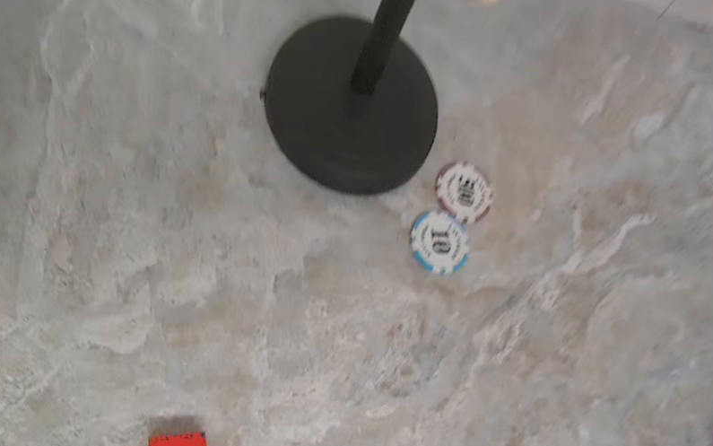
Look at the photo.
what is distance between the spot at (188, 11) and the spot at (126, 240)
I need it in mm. 146 mm
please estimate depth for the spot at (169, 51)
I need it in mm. 385 mm
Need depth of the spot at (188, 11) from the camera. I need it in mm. 400 mm
